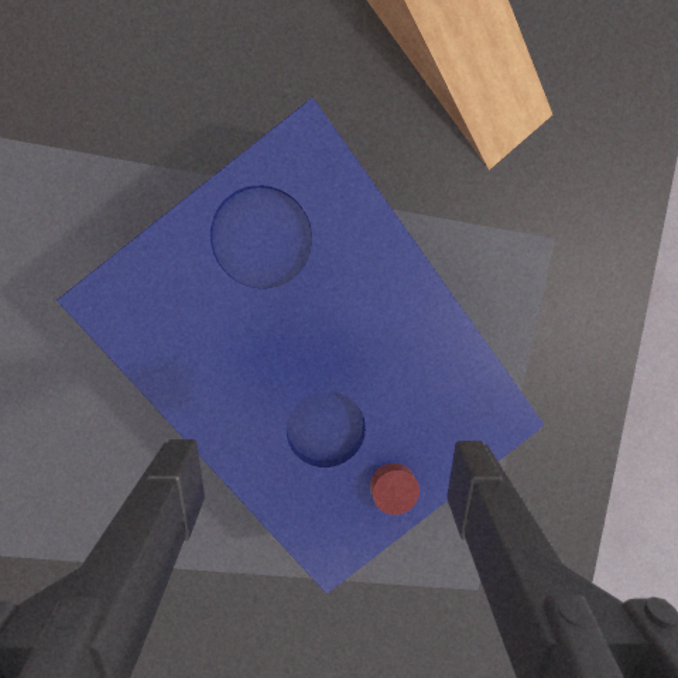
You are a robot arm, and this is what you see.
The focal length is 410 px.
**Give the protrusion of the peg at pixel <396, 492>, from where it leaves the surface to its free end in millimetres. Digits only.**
9

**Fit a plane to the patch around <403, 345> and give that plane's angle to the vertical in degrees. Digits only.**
90

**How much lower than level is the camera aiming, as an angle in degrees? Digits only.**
80

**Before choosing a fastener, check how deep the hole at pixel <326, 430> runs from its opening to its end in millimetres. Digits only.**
8

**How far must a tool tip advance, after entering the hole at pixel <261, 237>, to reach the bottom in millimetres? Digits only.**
6

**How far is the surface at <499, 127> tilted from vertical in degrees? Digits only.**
73

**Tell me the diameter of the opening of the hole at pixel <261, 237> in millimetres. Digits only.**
50

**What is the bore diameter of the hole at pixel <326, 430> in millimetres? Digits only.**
42

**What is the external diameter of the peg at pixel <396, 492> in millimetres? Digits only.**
25

